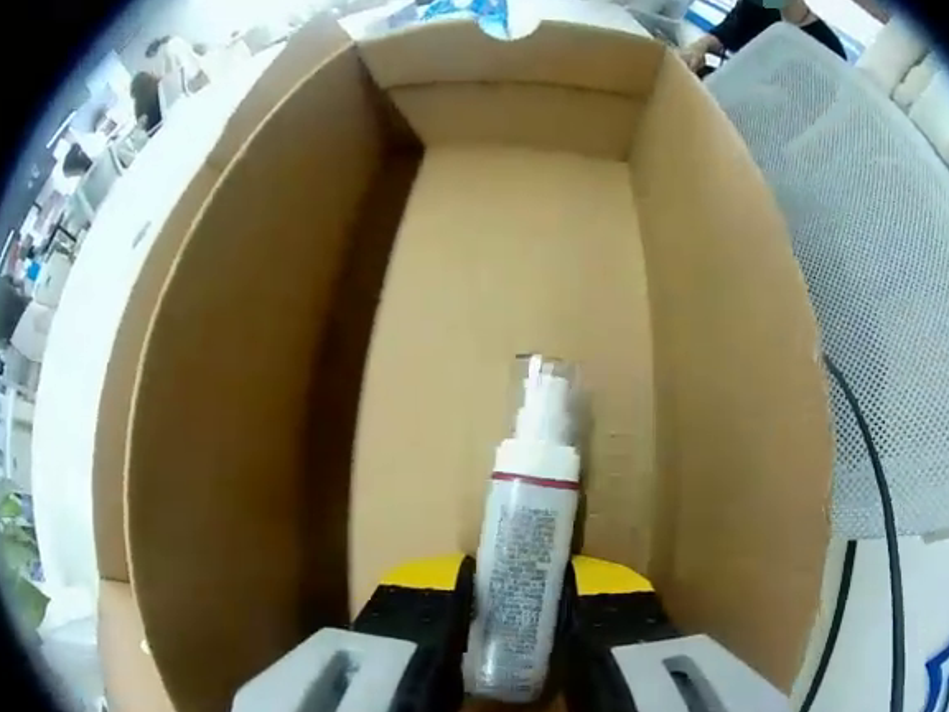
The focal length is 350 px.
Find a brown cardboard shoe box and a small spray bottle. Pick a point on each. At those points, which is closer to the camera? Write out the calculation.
Brown cardboard shoe box: pixel (448, 201), depth ≈ 15.9 cm
Small spray bottle: pixel (532, 490), depth ≈ 10.1 cm
Depths: 10.1 < 15.9
Answer: small spray bottle
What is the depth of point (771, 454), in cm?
6.4
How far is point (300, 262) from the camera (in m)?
0.110
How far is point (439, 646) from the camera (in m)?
0.057
